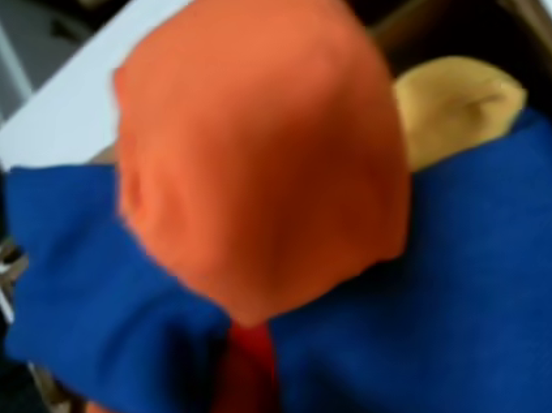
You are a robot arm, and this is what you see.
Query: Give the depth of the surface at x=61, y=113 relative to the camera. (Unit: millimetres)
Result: around 247 mm
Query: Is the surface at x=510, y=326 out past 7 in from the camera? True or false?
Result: false
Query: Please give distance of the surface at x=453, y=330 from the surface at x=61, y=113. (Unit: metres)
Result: around 0.225 m
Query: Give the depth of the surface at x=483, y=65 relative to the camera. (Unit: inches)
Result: around 5.1 in
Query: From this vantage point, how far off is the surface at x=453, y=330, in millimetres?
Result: around 111 mm
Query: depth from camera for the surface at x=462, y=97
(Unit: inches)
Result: around 5.1 in
